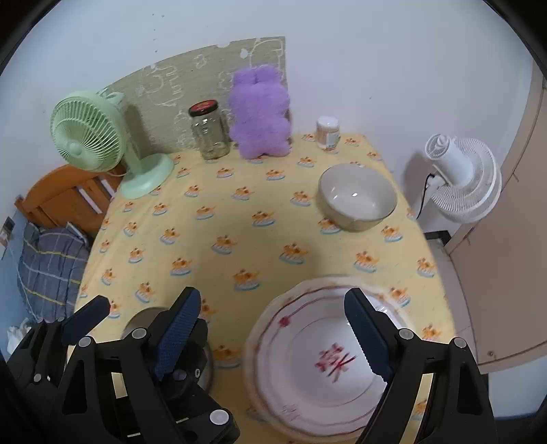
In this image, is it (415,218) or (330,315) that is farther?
(415,218)

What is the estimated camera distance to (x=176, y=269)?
0.320m

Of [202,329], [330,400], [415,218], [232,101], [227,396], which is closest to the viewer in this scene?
[202,329]

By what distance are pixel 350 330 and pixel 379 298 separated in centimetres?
5.3

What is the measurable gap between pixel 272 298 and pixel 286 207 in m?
0.167

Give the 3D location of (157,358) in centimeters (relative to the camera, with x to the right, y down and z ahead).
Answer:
(-4.4, 4.8, 6.2)

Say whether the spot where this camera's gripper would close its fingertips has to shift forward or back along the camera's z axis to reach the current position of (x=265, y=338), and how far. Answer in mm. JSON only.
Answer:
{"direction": "forward", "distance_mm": 78}

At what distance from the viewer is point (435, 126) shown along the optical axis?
466 millimetres

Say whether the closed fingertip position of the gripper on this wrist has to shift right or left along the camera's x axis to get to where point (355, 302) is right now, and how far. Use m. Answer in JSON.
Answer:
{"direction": "right", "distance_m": 0.042}

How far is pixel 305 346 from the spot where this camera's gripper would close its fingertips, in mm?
135

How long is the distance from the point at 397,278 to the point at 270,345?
8.41 inches

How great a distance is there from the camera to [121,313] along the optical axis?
276 mm

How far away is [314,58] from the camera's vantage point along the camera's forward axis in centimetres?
35.6

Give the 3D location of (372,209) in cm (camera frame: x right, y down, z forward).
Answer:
(17.0, -4.2, 32.7)

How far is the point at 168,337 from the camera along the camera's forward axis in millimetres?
72

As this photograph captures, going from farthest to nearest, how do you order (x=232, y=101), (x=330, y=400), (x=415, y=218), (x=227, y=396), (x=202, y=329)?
(x=232, y=101) → (x=415, y=218) → (x=227, y=396) → (x=330, y=400) → (x=202, y=329)

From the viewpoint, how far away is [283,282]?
29.4 cm

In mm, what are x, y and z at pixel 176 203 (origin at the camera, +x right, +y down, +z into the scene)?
(-200, -64, 408)

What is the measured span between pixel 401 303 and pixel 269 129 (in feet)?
1.324

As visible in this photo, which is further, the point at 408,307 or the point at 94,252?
the point at 94,252

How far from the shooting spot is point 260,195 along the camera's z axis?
15.60 inches

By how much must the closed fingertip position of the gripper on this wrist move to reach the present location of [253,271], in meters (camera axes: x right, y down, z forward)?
(-0.028, 0.019, 0.180)

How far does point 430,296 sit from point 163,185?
0.589 m

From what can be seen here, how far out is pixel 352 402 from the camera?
16.9 cm

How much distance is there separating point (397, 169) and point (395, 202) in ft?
1.578

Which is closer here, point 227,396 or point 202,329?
point 202,329

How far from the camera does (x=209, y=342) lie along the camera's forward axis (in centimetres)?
25.1
